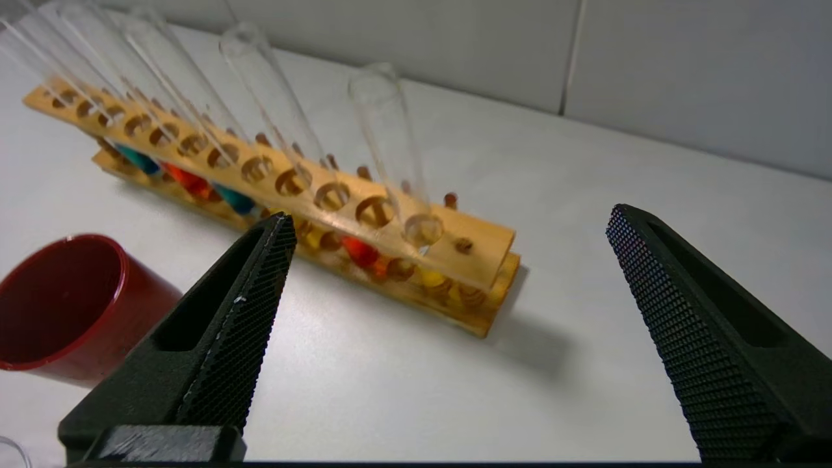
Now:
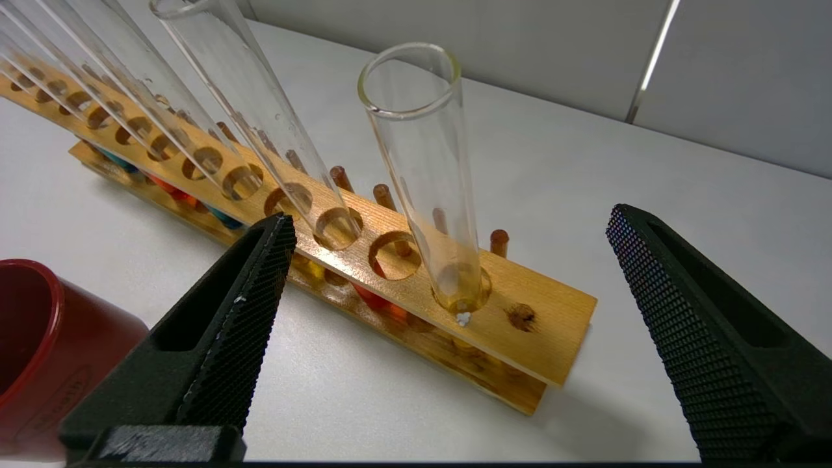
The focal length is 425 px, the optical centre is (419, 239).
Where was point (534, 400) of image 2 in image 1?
[487, 324]
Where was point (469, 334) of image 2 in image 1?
[427, 259]
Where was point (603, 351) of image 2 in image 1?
[539, 288]
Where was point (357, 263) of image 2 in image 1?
[347, 220]
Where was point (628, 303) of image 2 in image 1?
[558, 252]
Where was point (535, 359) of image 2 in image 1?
[473, 272]
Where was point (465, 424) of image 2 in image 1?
[435, 347]
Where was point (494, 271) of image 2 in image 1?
[444, 218]
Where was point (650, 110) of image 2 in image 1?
[577, 105]
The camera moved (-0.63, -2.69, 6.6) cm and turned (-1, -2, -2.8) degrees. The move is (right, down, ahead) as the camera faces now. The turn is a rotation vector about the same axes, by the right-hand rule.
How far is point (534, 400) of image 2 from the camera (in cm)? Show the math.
Match in image 1: (487, 324)
Lens distortion: small
Corrected for the turn = (487, 324) rotated by (1, 2, 2.8) degrees = (498, 320)
Shift in y = 320 − 400 = -80 px
Pixels from centre = 320 − 239 = 81 px
Depth = (focal length × move down − pixels from centre × move ahead) ÷ shift = (425 × (-2.69) − 81 × 6.6) ÷ (-80) = (-1143.25 − 534.6) ÷ (-80) = -1677.85 ÷ (-80) = 21.0 cm
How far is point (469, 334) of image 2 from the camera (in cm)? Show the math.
Match in image 1: (427, 259)
Lens distortion: small
Corrected for the turn = (427, 259) rotated by (1, 2, 2.8) degrees = (441, 252)
Shift in y = 252 − 334 = -82 px
Pixels from centre = 252 − 239 = 13 px
Depth = (focal length × move down − pixels from centre × move ahead) ÷ shift = (425 × (-2.69) − 13 × 6.6) ÷ (-82) = (-1143.25 − 85.8) ÷ (-82) = -1229.05 ÷ (-82) = 15.0 cm
